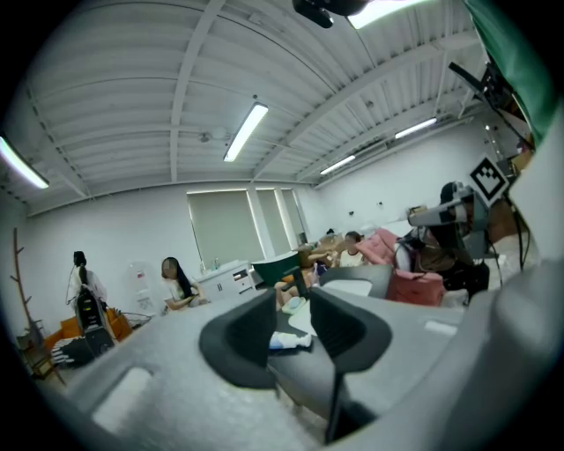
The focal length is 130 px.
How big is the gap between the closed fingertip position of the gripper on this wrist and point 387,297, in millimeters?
595

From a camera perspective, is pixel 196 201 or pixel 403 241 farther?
pixel 196 201

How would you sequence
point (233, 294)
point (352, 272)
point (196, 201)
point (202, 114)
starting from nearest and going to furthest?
point (352, 272), point (202, 114), point (233, 294), point (196, 201)

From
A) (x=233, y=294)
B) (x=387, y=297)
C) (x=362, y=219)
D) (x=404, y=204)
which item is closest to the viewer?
(x=387, y=297)

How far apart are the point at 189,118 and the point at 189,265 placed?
2.432m

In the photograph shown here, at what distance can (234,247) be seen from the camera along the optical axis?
2904 mm

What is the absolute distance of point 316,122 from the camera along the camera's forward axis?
183.5cm

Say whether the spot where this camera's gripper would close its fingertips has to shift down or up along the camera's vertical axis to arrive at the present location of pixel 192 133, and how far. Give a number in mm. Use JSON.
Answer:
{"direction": "up", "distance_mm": 1343}

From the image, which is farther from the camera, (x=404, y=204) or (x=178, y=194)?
(x=404, y=204)

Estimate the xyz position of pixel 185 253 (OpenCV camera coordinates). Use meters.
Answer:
(-1.966, 0.570, 2.162)

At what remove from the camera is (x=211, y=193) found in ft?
9.177

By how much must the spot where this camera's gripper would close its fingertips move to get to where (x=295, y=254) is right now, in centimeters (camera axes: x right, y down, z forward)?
(17.4, 67.2, 300.4)

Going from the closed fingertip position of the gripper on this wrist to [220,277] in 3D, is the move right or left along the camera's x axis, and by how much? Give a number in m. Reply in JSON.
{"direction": "left", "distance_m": 1.153}

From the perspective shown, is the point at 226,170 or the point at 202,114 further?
the point at 226,170

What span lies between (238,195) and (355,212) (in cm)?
394.1

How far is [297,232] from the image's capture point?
14.271 feet

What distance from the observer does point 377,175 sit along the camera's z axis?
3766 mm

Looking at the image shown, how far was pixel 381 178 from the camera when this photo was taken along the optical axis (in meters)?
3.714

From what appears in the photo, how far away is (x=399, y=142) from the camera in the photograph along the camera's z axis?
9.330 feet

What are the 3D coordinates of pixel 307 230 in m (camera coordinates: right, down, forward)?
(0.677, 0.227, 4.475)

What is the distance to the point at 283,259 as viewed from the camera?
279.1cm

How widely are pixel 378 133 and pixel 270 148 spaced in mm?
2523

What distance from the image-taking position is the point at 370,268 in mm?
722

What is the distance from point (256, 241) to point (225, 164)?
196.8 cm

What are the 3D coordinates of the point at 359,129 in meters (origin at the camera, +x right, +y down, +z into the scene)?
(1.661, -2.193, 2.482)

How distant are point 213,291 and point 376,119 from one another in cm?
464.4

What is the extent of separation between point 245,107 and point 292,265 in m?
3.037
